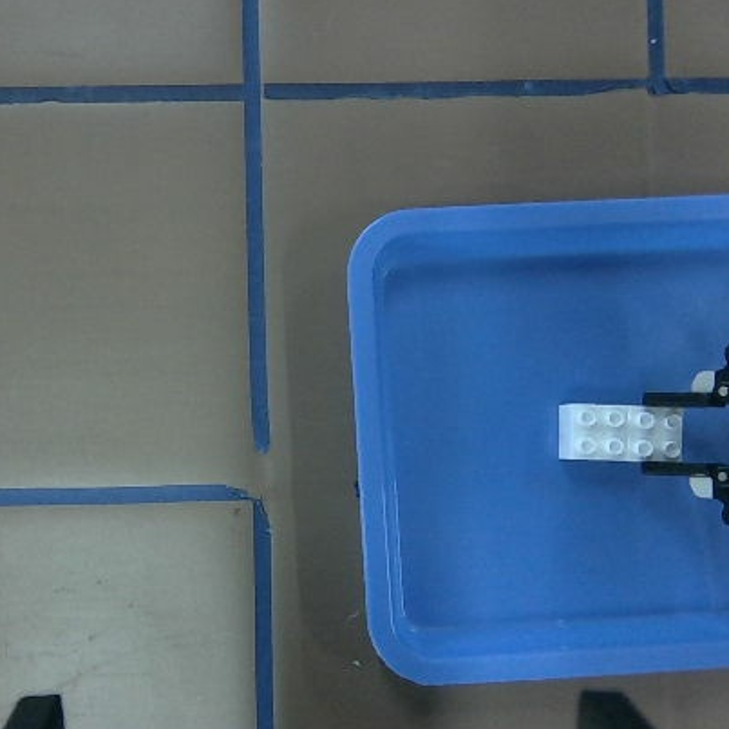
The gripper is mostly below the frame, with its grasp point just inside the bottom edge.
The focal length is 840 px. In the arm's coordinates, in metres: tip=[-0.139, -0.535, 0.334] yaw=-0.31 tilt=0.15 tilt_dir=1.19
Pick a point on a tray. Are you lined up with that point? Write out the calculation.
Tray: pixel (518, 565)
Going straight down, the gripper lands at: (276, 525)
Offset right in the image ≈ 0.143 m
Offset up in the image ≈ -0.026 m
Image right, in the arm's axes = (cos(yaw), sin(yaw)) = (cos(-0.31), sin(-0.31)) = (0.952, -0.305)
Image up, in the arm's axes = (-sin(yaw), cos(yaw)) = (0.305, 0.952)
Move = offset right × image right + offset up × image up = 0.143 × (0.952, -0.305) + (-0.026) × (0.305, 0.952) = (0.128, -0.068) m
Goal = tip + move = (-0.139, -0.535) + (0.128, -0.068) = (-0.011, -0.603) m
Length of the move = √(0.128² + (-0.068)²) = 0.145 m
Lined up (within 0.02 m)? 0.145 ≥ 0.02, so no
